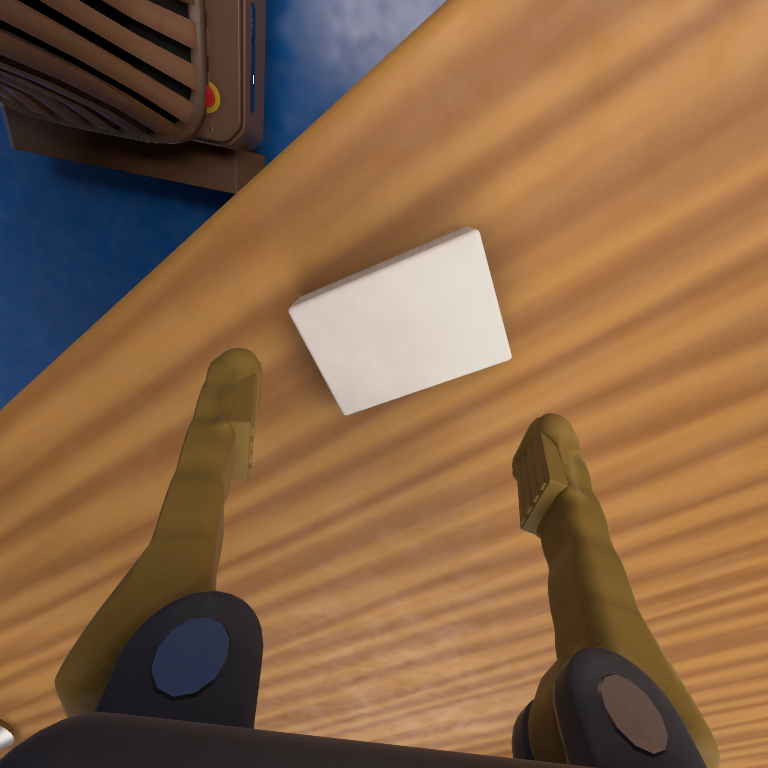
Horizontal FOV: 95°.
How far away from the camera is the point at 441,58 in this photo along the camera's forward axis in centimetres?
19.6

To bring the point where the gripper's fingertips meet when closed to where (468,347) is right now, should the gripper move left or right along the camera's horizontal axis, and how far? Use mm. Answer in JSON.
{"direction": "right", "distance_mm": 53}

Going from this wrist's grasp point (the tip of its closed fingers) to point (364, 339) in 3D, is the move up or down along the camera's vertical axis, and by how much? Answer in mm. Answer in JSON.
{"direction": "up", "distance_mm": 41}

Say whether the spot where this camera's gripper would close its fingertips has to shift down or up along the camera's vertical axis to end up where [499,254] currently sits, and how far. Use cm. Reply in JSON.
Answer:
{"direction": "up", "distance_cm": 10.1}

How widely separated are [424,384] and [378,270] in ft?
0.279

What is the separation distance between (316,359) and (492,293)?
12.5 centimetres

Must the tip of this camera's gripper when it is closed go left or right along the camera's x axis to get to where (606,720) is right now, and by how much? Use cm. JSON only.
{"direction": "right", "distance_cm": 2.8}

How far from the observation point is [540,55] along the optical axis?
0.637 ft

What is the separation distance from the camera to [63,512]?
0.368m

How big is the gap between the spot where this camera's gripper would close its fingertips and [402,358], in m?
0.110

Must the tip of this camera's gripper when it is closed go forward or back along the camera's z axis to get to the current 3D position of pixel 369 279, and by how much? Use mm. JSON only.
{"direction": "forward", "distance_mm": 82}

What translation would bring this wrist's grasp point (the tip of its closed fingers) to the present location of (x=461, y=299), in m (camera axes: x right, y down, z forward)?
(0.045, -0.065, 0.087)

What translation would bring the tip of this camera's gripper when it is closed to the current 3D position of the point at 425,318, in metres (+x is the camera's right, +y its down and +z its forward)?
(0.023, -0.054, 0.093)

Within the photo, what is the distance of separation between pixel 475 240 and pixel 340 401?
14.1 centimetres

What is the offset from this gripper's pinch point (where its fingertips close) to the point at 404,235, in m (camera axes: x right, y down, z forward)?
(0.010, -0.113, 0.103)

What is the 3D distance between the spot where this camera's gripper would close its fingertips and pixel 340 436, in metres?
0.189

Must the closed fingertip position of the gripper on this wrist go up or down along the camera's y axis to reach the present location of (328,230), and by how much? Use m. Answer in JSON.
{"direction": "up", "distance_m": 0.116}

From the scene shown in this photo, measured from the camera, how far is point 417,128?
0.690 feet

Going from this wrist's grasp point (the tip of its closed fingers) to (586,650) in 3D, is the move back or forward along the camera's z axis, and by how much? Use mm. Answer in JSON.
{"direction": "back", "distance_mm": 77}

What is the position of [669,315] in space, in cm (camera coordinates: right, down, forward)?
(21.3, -5.1, 25.9)
